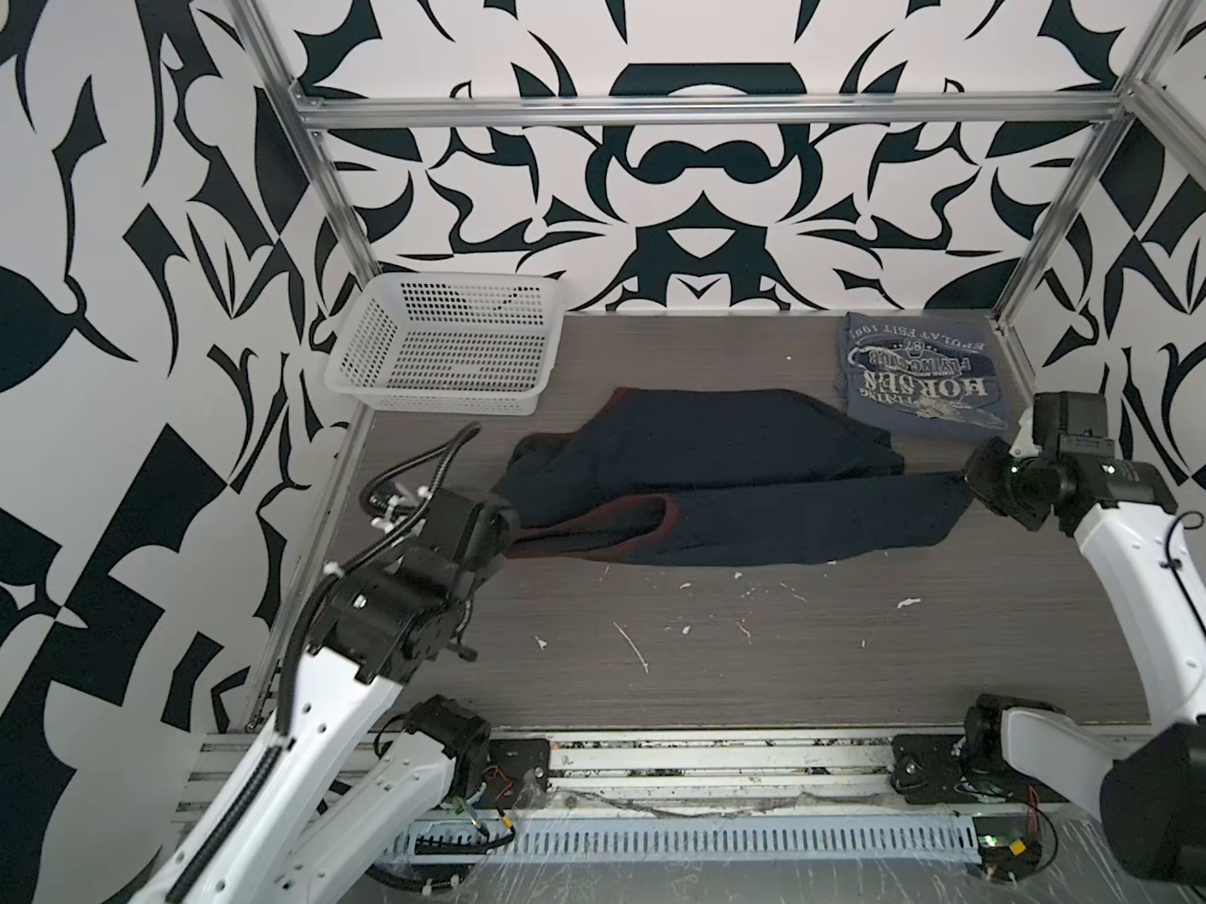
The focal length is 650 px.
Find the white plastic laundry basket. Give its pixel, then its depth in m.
(428, 340), 1.188 m
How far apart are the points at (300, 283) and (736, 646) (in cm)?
84.2
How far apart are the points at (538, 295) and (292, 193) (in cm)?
40.5
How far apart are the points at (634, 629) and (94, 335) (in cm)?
67.7
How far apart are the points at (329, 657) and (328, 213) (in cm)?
83.8
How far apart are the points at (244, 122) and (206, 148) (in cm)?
11.3
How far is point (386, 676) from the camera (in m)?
0.464
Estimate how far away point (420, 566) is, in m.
0.530
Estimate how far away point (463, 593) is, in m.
0.549
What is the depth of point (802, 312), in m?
1.272
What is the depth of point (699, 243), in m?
1.167
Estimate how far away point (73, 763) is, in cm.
59.8
